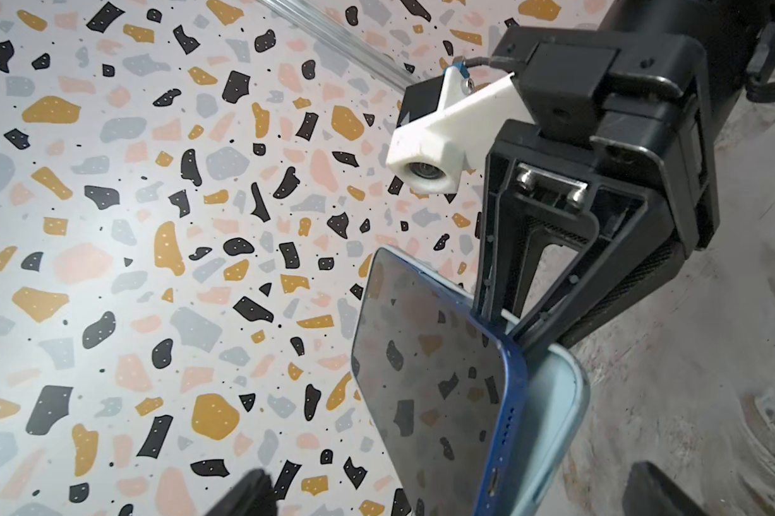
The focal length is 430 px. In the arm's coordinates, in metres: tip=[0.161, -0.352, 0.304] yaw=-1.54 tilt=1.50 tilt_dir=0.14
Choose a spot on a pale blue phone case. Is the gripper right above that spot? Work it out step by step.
Pale blue phone case: at (546, 444)
Going straight down, the gripper lands: below the picture
Gap right in the picture: about -0.004 m
Gap up in the picture: about 0.030 m
Picture right, in the arm's axes = (cos(yaw), sin(yaw)) = (cos(-1.54), sin(-1.54)) = (0.031, -1.000)
Picture up, in the arm's axes = (-sin(yaw), cos(yaw)) = (1.000, 0.031)
Move = gap right * picture right + gap up * picture up = -0.004 * (0.031, -1.000) + 0.030 * (1.000, 0.031) = (0.030, 0.005) m
New position = tip + move = (0.161, -0.352) + (0.030, 0.005) = (0.191, -0.347) m
Length of the move = sqrt(0.030^2 + 0.005^2) = 0.030 m
Lined up (within 0.02 m)? 0.030 >= 0.02, so no
